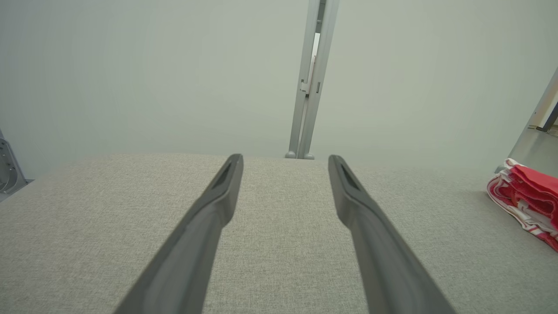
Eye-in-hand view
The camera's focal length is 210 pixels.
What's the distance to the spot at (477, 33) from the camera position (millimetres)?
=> 678 millimetres
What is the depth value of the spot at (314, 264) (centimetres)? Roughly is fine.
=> 24 centimetres
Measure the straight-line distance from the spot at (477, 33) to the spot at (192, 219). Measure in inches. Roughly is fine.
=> 40 inches
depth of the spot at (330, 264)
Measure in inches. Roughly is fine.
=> 9 inches
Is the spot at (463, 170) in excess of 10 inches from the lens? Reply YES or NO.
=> YES
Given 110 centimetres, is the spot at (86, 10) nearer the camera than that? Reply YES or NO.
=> YES
